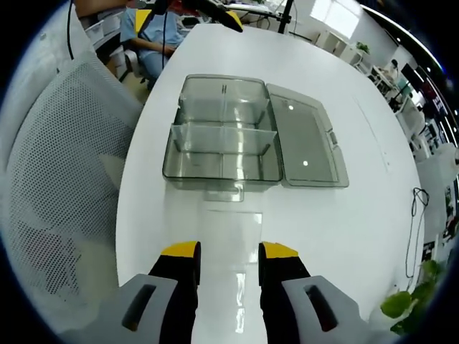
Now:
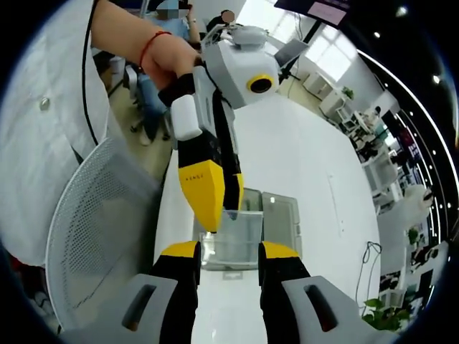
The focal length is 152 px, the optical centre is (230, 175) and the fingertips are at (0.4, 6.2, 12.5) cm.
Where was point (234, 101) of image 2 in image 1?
out of view
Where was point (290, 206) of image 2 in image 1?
[314, 111]
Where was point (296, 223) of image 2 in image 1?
[328, 131]
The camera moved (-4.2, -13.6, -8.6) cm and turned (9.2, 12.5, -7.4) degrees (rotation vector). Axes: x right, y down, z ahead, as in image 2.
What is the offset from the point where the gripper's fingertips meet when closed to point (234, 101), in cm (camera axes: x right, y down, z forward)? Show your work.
Match in image 1: out of view, so can't triangulate
Depth ≈ 15.4 cm
Right of the camera ≈ 0.5 cm
Down from the camera ≈ -8.2 cm
From the fingertips = (right, down, depth) − fingertips = (0.5, -8.2, 15.4) − (0.4, 6.2, 12.5) = (0.1, -14.4, 2.9) cm
Would the fingertips close on that exact spot? no
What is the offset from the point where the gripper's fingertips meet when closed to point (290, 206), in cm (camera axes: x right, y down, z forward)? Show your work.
Match in image 1: (314, 111)
Lens distortion: too large to triangulate
Depth ≈ 34.7 cm
Right of the camera ≈ 14.7 cm
Down from the camera ≈ 7.7 cm
From the fingertips = (right, down, depth) − fingertips = (14.7, 7.7, 34.7) − (0.4, 6.2, 12.5) = (14.3, 1.5, 22.2) cm
Would the fingertips close on that exact spot? no
